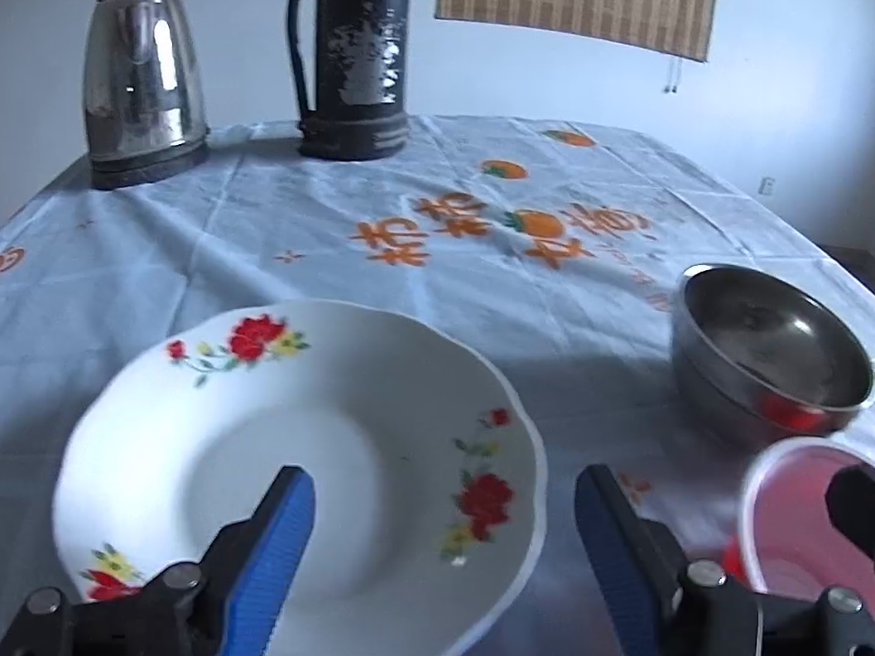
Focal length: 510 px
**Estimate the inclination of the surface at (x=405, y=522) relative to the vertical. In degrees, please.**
69°.

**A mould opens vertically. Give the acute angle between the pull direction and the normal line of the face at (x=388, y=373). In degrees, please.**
36°.

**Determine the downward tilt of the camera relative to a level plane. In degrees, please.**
36°.

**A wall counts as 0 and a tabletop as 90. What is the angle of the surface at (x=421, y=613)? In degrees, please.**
54°.

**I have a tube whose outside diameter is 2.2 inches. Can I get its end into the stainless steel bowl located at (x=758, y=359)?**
Yes.

